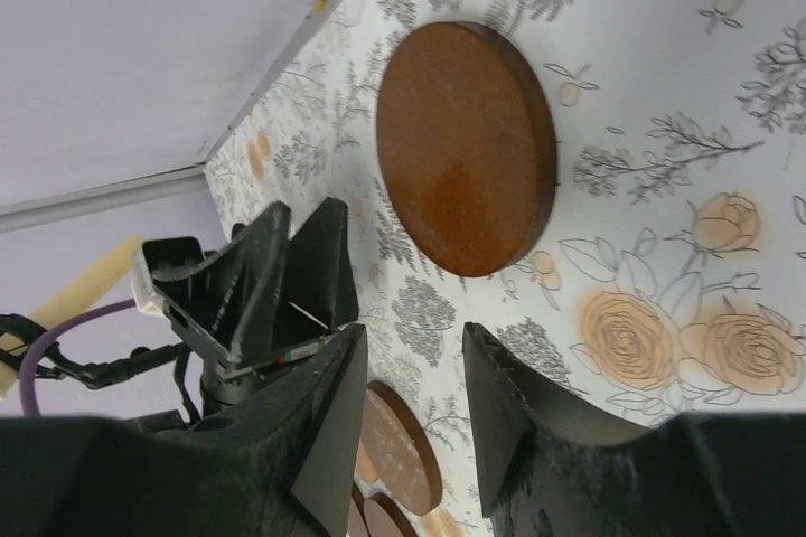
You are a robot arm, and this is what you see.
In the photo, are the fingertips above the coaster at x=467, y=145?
no
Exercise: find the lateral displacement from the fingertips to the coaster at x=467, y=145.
2.1 cm to the right
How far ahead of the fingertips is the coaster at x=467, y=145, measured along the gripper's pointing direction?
8.4 cm
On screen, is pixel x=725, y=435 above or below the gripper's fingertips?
below
